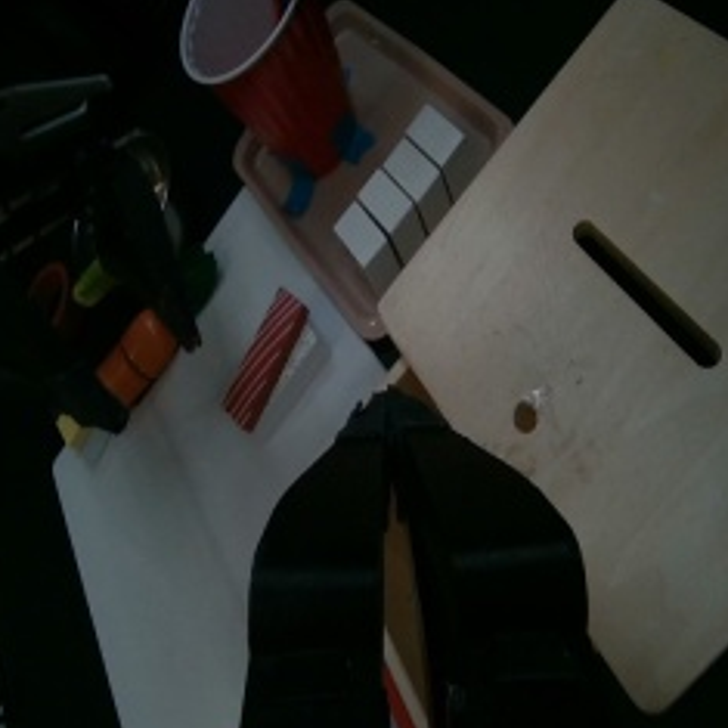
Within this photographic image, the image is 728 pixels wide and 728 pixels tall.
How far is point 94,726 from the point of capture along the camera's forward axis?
0.363m

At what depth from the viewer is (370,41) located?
1.356ft

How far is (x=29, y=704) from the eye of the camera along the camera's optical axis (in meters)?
0.399

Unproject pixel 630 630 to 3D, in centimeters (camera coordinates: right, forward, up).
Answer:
(8.2, 14.8, -6.1)

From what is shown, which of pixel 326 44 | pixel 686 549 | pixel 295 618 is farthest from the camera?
pixel 326 44

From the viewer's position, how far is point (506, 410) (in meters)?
0.181

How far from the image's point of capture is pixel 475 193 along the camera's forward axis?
0.682 ft

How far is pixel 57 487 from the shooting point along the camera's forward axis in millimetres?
455

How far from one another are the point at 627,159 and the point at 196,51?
0.969 feet

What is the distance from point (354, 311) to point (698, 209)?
0.215 meters

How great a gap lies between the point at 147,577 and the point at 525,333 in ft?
1.074

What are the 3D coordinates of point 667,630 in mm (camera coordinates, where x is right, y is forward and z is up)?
(91, 144, -60)

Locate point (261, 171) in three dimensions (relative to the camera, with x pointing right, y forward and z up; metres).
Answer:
(-0.091, 0.429, 0.128)

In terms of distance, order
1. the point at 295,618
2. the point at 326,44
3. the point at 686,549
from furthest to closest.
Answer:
1. the point at 326,44
2. the point at 686,549
3. the point at 295,618

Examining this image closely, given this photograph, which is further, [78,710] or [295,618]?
[78,710]

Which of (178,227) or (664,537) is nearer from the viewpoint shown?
(664,537)

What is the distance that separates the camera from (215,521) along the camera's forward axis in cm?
36.1

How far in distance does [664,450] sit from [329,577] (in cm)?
13.2

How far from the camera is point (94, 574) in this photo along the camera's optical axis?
40.4 cm

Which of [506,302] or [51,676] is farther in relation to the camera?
[51,676]

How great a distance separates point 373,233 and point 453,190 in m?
0.060

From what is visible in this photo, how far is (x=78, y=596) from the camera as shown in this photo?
0.405m

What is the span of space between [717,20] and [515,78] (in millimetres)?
119
